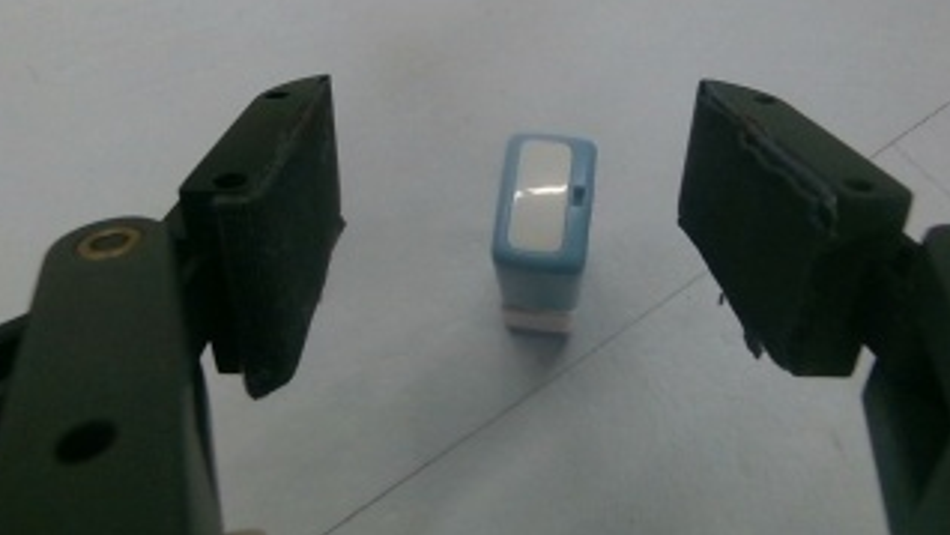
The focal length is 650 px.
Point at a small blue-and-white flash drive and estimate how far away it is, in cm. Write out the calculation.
Position in the image: (551, 162)
Endpoints: (497, 228), (586, 238)
Span in pixels = √((586 - 497)² + (238 - 228)²) = 90 px
True span ≈ 1.3 cm
Distance from the camera = focal length · true span / span in pixels = 650 · 1.3 / 90 = 9.4 cm
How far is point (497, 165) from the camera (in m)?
0.165
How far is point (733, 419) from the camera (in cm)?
13.5
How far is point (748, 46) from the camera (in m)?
0.171
